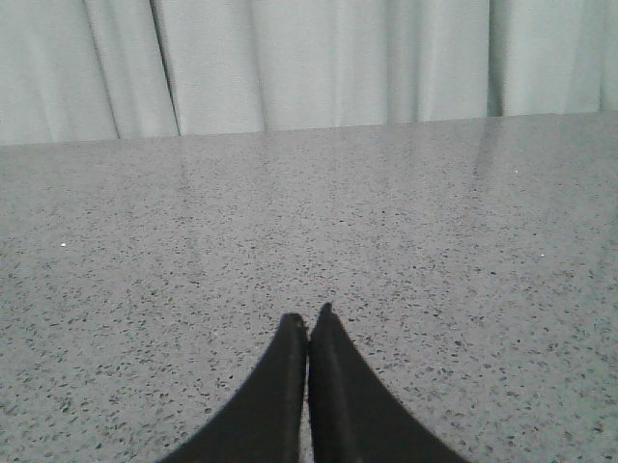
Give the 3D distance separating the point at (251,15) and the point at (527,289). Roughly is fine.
About 44 cm
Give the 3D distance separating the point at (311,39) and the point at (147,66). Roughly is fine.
About 19 cm
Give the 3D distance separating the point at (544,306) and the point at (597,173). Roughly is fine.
About 24 cm
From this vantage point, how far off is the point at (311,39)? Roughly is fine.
About 56 cm
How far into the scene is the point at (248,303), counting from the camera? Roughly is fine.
About 27 cm
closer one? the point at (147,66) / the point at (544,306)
The point at (544,306)
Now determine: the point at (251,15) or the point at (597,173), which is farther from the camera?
The point at (251,15)
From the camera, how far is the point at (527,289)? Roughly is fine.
About 27 cm
